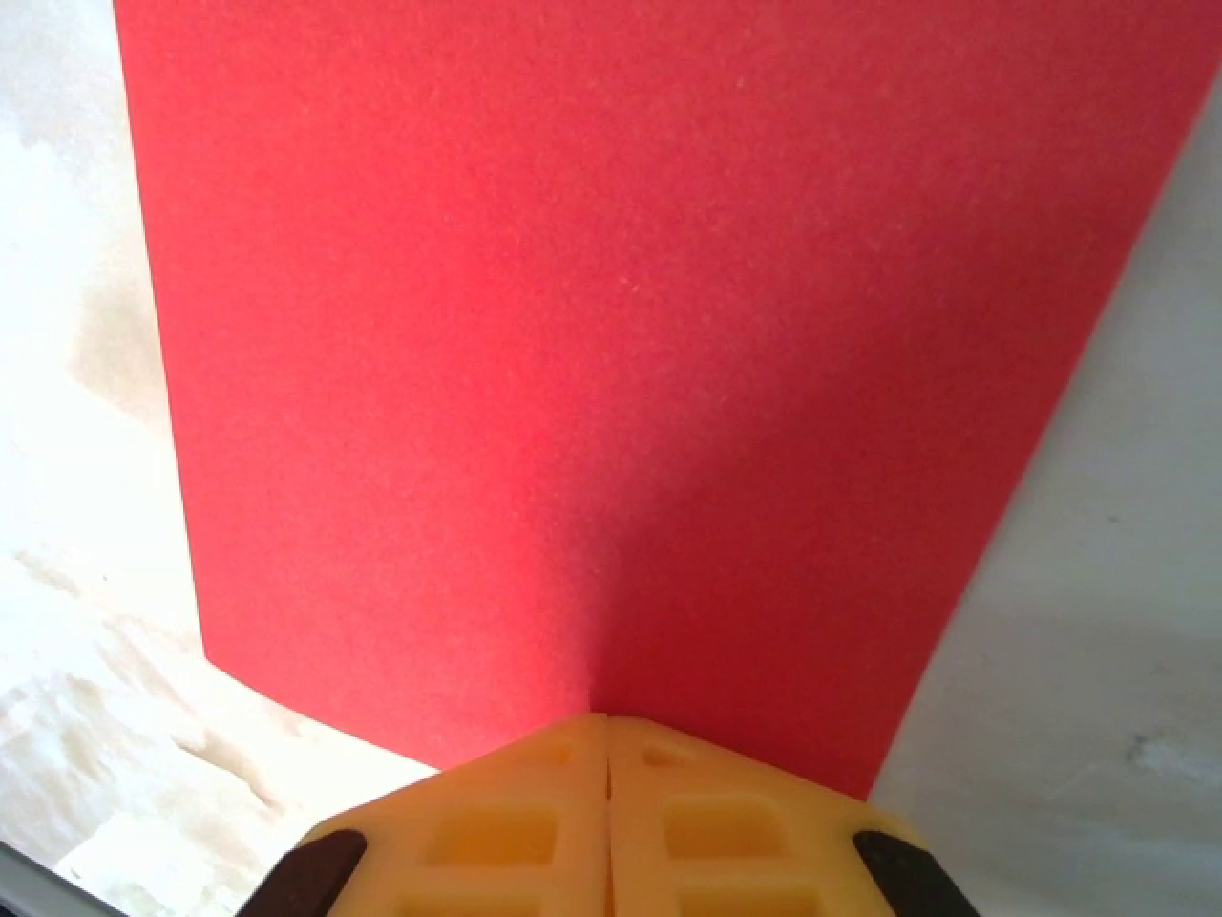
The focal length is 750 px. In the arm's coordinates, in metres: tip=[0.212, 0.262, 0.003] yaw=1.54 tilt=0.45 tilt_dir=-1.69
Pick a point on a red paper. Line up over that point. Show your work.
Red paper: pixel (621, 344)
Spot straight below the gripper: (616, 750)
Error right in the picture ≈ 0.002 m
Error up in the picture ≈ 0.053 m
Picture right, in the arm's axes = (cos(yaw), sin(yaw)) = (cos(1.54), sin(1.54)) = (0.031, 1.000)
Picture up, in the arm's axes = (-sin(yaw), cos(yaw)) = (-1.000, 0.031)
Move = error right · picture right + error up · picture up = 0.002 · (0.031, 1.000) + 0.053 · (-1.000, 0.031) = (-0.053, 0.004) m
Target = tip + move = (0.212, 0.262) + (-0.053, 0.004) = (0.159, 0.266) m
Length of the move = √((-0.053)² + 0.004²) = 0.053 m
Lined up to begin with (within 0.02 m)? 0.053 ≥ 0.02, so no
